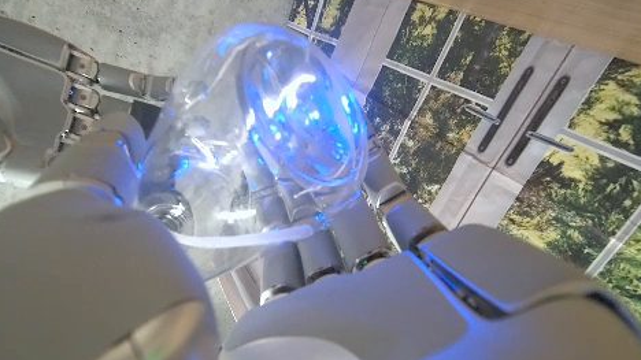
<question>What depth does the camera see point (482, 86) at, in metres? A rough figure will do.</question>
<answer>0.49 metres</answer>
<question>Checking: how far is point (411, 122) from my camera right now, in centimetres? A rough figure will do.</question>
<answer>57 centimetres</answer>
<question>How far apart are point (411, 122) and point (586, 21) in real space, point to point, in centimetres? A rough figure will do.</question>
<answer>26 centimetres</answer>
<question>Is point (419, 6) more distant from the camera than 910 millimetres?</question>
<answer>no</answer>
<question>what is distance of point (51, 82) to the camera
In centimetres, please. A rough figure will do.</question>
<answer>22 centimetres</answer>
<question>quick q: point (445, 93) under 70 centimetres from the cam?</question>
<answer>yes</answer>
